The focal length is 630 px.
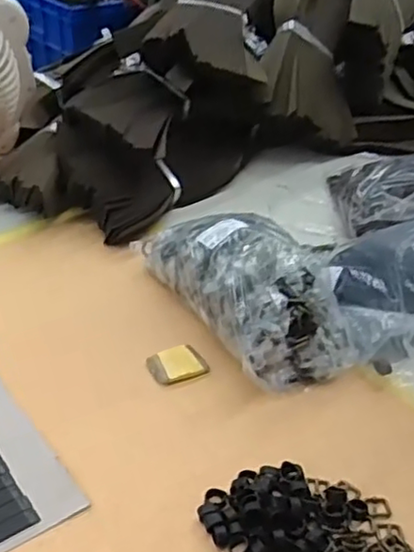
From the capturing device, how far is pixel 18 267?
2.589ft

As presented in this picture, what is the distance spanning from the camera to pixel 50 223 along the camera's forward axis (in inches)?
34.77

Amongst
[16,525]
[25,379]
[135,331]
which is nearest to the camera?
[16,525]

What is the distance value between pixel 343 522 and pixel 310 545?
4.3 cm

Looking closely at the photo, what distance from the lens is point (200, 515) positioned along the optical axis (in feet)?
1.65

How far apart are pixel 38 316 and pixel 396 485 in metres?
0.42

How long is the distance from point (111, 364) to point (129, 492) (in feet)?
0.55

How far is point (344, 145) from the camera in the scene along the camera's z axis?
1.10 m

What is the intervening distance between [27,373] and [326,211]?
1.696ft

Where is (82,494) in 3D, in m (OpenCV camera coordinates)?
(-0.108, 0.188, 0.518)

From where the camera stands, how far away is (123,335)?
2.292 ft

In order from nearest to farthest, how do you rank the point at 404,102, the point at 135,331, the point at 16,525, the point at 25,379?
the point at 16,525
the point at 25,379
the point at 135,331
the point at 404,102

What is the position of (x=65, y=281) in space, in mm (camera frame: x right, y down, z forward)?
(-174, 8, 770)

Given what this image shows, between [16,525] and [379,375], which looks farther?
[379,375]

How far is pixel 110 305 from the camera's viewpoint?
73.8cm

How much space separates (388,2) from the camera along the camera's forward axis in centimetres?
116.5

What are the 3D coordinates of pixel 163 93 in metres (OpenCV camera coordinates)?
(-0.069, -0.270, 1.013)

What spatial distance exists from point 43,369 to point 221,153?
510mm

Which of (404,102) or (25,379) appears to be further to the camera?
(404,102)

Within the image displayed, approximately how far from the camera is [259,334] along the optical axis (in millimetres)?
629

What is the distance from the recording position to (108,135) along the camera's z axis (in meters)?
0.91

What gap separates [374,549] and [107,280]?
43.7 centimetres
